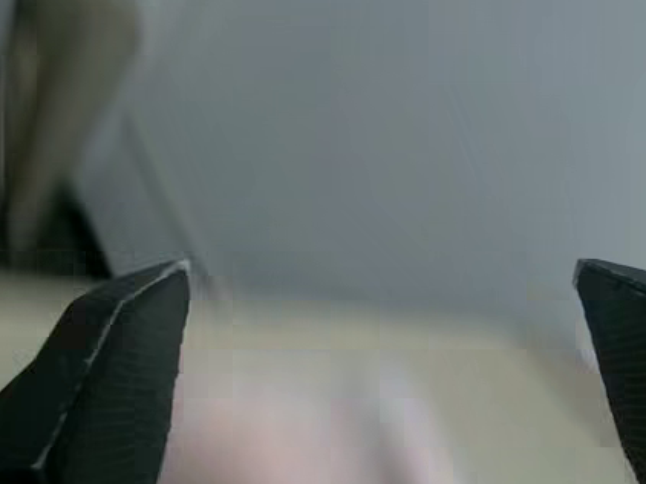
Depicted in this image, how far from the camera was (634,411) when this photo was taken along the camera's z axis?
3.33 inches

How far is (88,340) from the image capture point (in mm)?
69

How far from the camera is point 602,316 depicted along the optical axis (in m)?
0.095

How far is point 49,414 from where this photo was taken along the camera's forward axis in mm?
60

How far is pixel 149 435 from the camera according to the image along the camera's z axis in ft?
0.260

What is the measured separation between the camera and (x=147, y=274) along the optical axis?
91mm

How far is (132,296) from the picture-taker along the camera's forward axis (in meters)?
0.079

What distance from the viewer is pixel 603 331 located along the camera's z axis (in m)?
0.094
